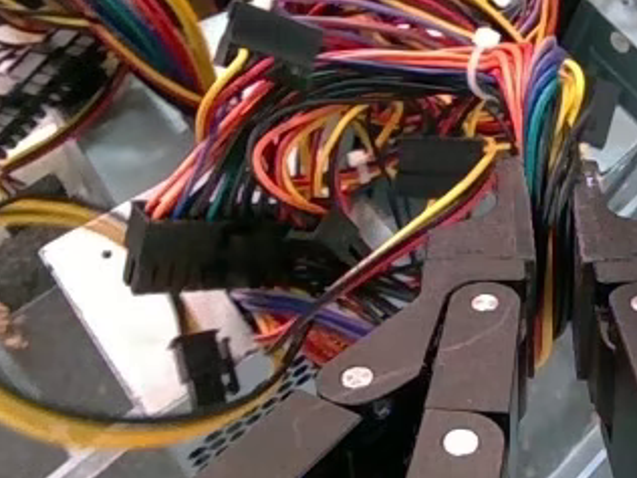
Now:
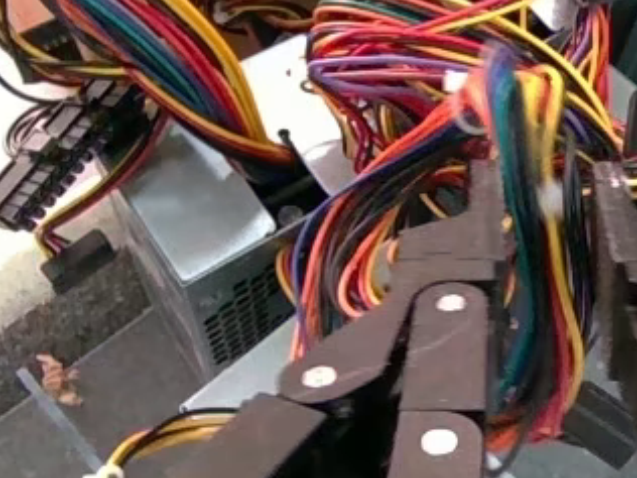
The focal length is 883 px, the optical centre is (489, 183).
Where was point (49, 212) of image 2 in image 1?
[9, 155]
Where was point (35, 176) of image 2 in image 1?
out of view
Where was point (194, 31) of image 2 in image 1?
out of view
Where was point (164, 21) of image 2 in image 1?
out of view
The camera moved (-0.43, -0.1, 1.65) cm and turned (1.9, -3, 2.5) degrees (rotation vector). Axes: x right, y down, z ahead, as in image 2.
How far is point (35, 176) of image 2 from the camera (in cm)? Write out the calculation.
Same point in image 1: out of view, so can't triangulate
Estimated depth ~ 23.4 cm
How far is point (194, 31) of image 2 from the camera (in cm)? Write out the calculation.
Same point in image 1: out of view, so can't triangulate
Estimated depth ~ 24.0 cm
